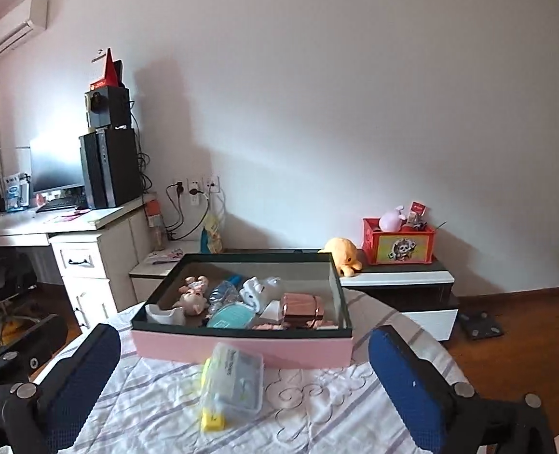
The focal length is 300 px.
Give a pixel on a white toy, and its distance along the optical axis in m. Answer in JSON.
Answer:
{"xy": [260, 292], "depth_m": 0.434}

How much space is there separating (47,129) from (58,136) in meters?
0.318

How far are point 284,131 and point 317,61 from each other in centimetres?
40.0

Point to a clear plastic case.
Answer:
(241, 377)

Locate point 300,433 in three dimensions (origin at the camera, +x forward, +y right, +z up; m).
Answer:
(0.241, 0.027, -0.200)

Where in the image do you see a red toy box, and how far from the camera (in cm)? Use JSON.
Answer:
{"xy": [400, 244], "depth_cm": 127.8}

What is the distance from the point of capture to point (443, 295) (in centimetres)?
117.1

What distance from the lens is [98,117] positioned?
112.4 centimetres

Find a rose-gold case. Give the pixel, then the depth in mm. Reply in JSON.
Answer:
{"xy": [302, 305], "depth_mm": 363}

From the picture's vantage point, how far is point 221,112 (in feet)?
4.509

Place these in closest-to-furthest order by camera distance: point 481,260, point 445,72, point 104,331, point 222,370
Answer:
point 104,331 → point 222,370 → point 445,72 → point 481,260

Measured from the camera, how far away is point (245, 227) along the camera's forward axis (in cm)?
152.5

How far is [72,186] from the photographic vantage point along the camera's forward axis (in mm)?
1361

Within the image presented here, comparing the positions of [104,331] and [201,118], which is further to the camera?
[201,118]

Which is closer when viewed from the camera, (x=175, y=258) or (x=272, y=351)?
(x=272, y=351)

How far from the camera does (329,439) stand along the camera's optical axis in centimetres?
22.9

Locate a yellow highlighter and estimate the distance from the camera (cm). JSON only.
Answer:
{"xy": [211, 401], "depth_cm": 24.5}

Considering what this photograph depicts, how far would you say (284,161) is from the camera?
1.423 m

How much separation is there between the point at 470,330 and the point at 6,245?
2.532m

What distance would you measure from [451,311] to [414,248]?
0.344 m

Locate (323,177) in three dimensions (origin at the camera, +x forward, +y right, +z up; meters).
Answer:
(1.430, 0.218, 0.241)

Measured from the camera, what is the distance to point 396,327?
0.393 metres
